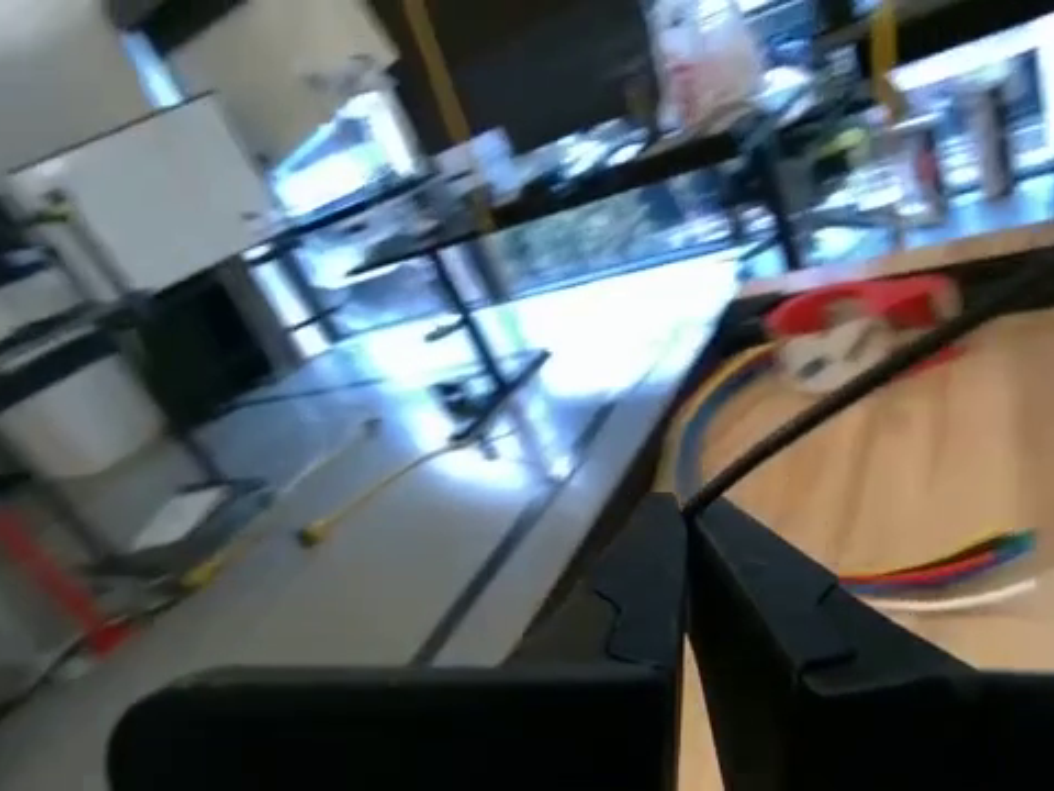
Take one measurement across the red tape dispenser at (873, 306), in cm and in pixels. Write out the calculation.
Actual span ≈ 12.5 cm
Edges: (780, 363), (927, 274)
Span in the image = √((927 − 780)² + (363 − 274)²) = 172 px
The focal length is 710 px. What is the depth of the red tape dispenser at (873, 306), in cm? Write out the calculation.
Depth = focal length × actual span ÷ span in the image = 710 × 12.5 ÷ 172 = 51.6 cm
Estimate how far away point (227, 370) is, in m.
4.000
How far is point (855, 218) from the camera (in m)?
2.817
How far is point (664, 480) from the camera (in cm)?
50.2
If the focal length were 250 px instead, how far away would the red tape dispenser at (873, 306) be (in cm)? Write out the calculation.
Depth = focal length × actual span ÷ span in the image = 250 × 12.5 ÷ 172 = 18.2 cm
